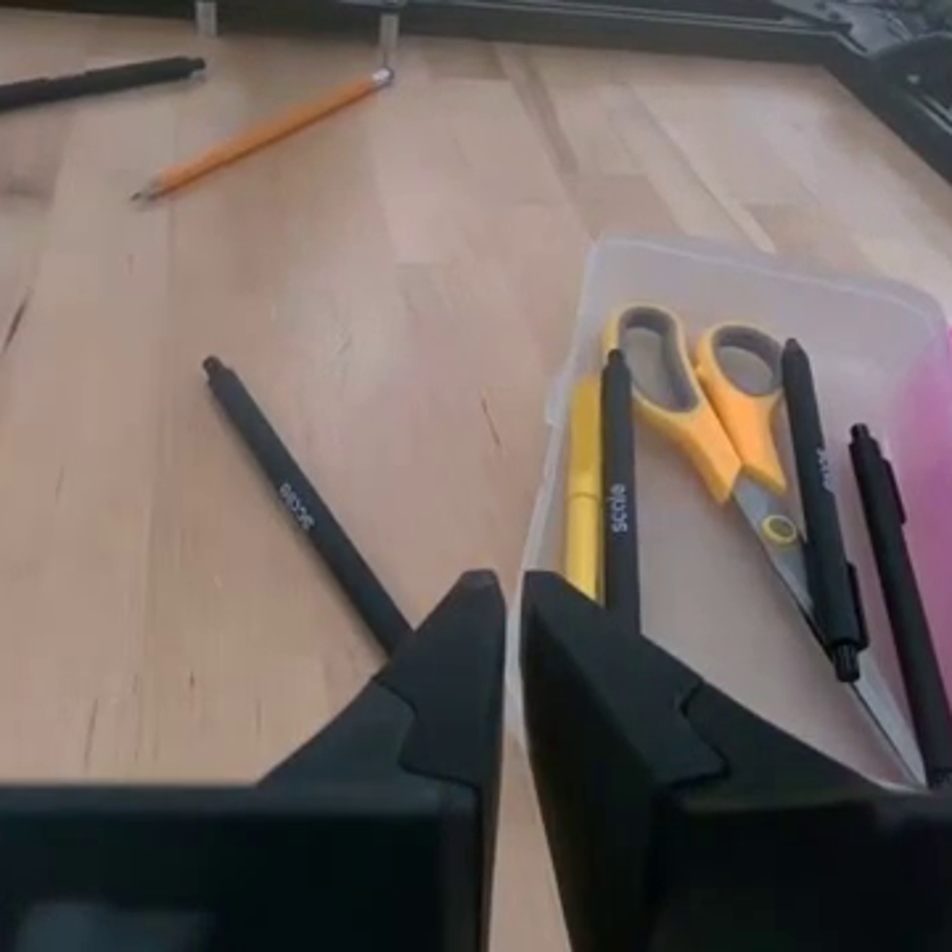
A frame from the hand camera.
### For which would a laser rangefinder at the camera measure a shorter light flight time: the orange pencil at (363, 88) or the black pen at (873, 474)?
The black pen.

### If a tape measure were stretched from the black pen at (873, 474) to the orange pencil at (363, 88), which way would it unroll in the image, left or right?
Left.

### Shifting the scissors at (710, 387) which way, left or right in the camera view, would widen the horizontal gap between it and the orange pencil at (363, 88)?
Right.

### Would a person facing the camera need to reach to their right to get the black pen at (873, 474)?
No.

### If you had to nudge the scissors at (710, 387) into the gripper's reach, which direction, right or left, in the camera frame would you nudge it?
Left.

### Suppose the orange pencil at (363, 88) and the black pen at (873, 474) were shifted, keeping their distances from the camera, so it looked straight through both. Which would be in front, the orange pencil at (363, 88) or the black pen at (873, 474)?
The black pen.

